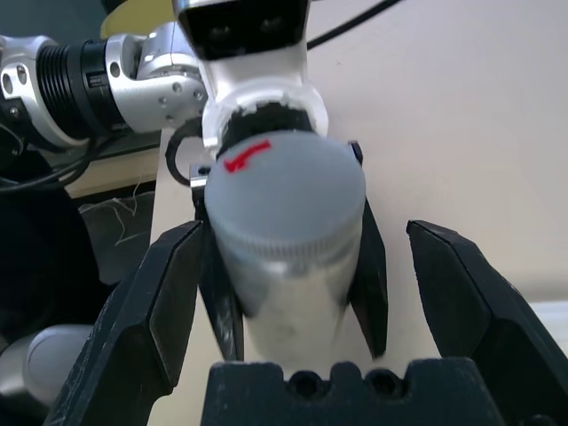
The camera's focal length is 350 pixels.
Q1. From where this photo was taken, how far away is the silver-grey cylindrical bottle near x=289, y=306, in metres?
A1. 0.120 metres

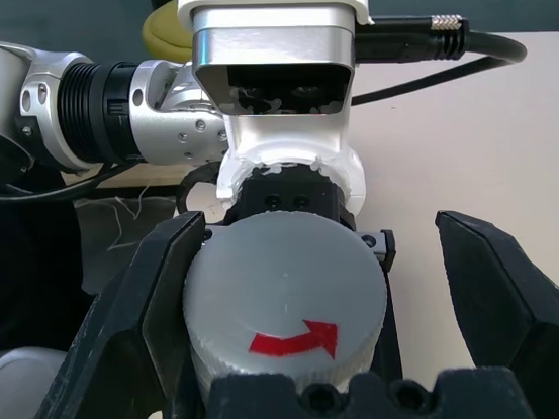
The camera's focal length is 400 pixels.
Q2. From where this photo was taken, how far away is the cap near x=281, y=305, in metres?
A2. 0.096 metres

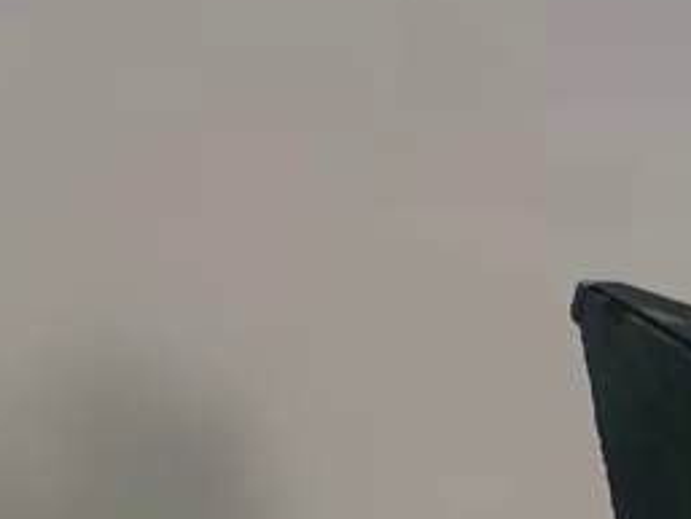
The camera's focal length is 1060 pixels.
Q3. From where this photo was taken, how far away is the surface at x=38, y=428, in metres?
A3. 0.212 metres

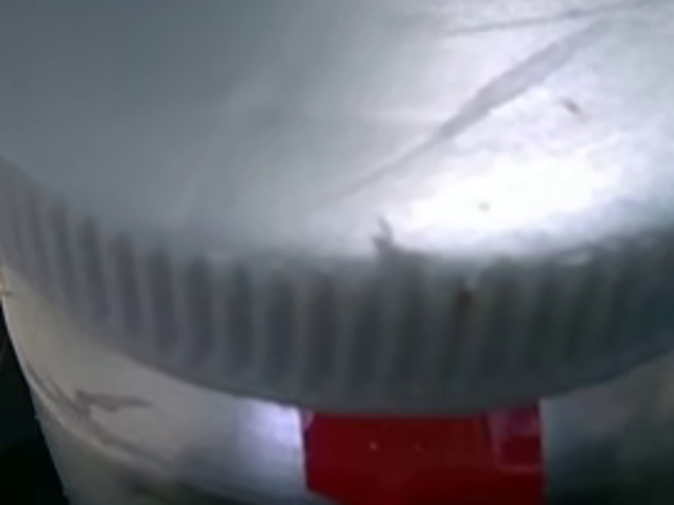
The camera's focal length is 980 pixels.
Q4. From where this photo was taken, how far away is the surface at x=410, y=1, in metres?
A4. 0.060 metres

